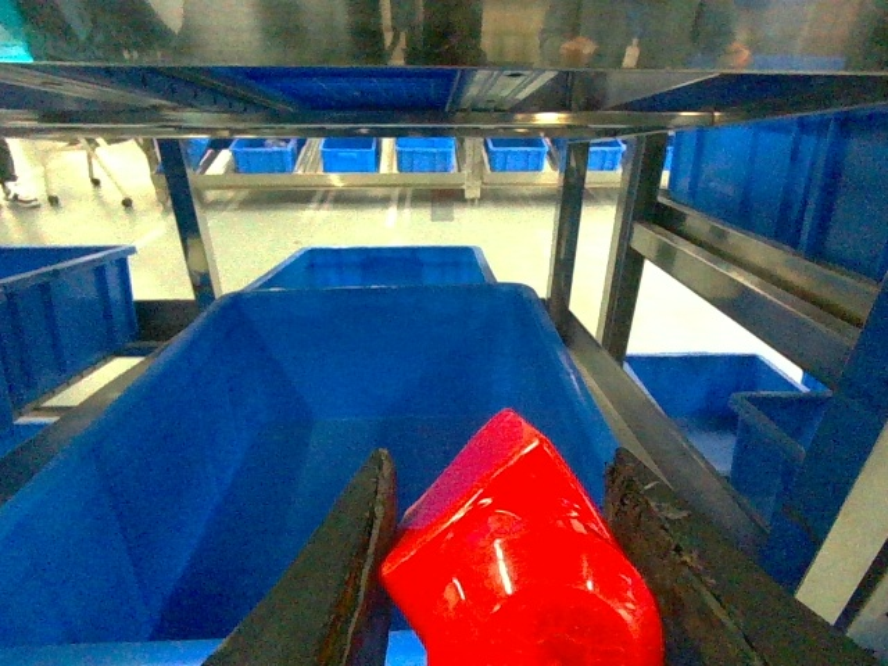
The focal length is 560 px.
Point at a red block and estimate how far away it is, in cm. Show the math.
Location: (521, 557)
Endpoints: (422, 641), (605, 523)
Span in the image = √((605 - 422)² + (641 - 523)²) = 218 px
Real span ≈ 2.9 cm
Distance = focal length · real span / span in the image = 560 · 2.9 / 218 = 7.4 cm
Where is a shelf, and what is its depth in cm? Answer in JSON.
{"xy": [611, 278], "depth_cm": 100.4}
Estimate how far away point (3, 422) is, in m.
0.71
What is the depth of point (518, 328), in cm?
59.7
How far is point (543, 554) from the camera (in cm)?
7.2
